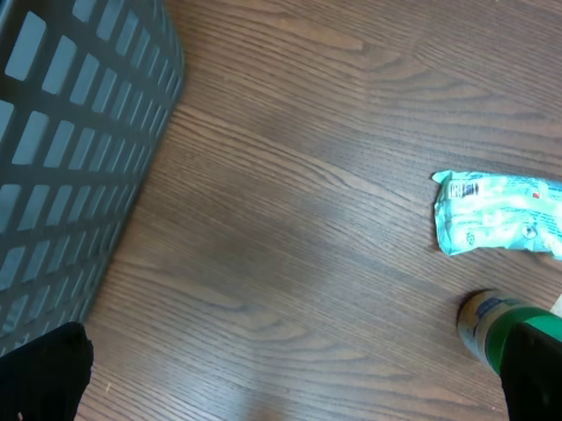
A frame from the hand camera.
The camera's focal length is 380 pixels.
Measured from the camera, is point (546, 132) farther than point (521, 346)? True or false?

True

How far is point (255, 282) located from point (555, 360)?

32.2 cm

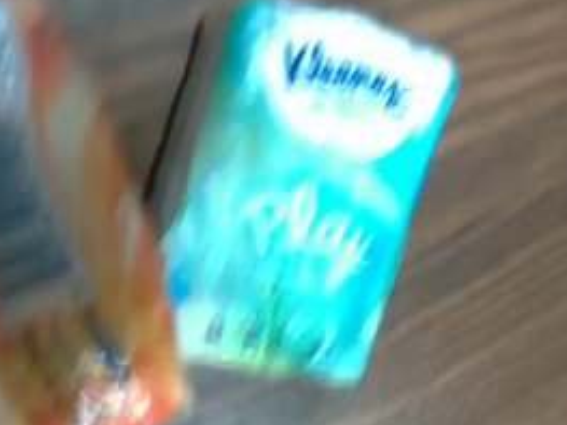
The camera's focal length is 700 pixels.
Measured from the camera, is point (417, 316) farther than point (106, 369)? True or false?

True

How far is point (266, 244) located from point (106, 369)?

4.2 cm

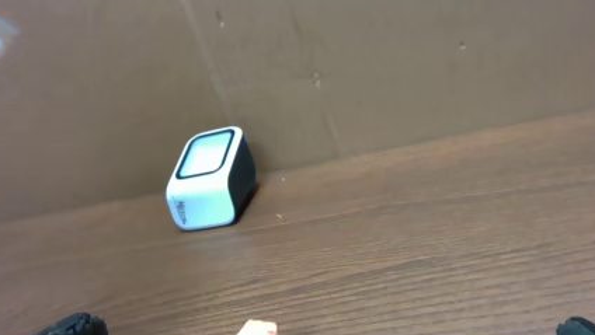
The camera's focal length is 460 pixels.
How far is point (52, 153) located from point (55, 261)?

23.1 cm

